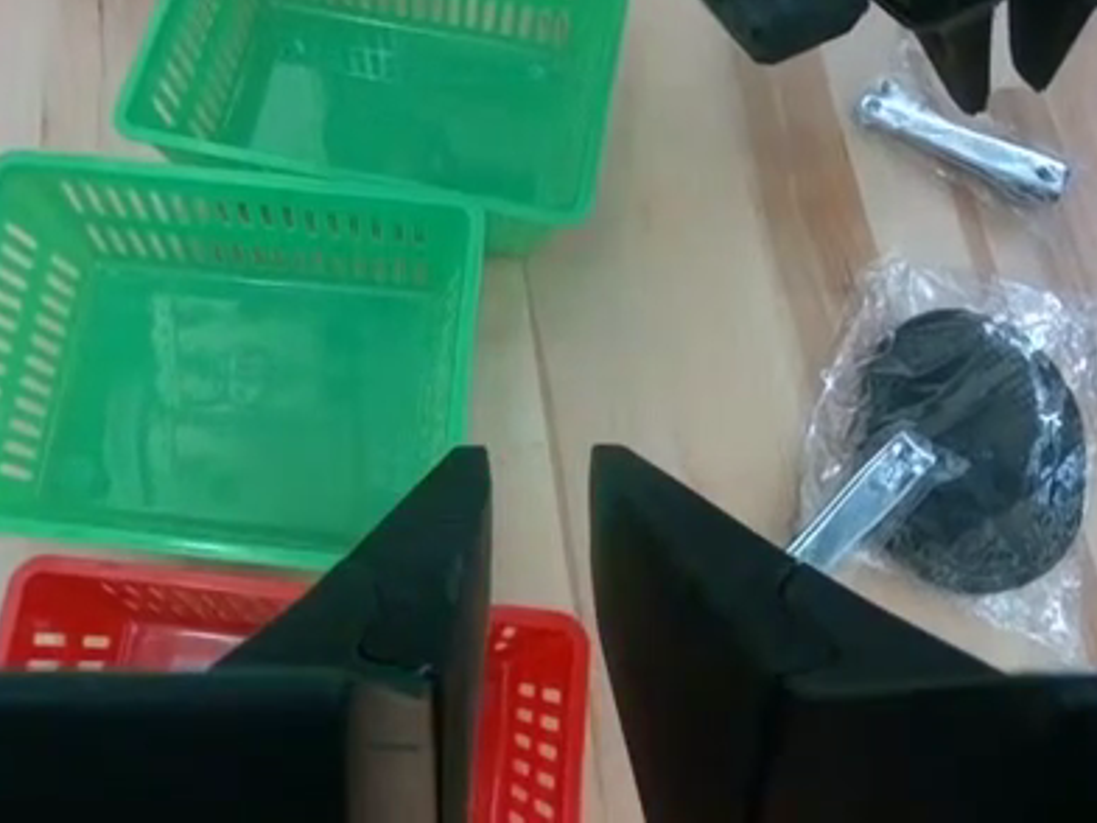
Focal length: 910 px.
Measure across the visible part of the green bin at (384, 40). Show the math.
Physical size ≈ 15.2 cm
Opposite edges: (157, 13), (609, 104)
Size in the image = sqrt((609 - 157)^2 + (104 - 13)^2) = 461 px
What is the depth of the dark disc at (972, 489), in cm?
31.1
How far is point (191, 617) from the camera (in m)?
0.273
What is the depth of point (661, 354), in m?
0.323
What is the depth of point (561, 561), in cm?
29.9
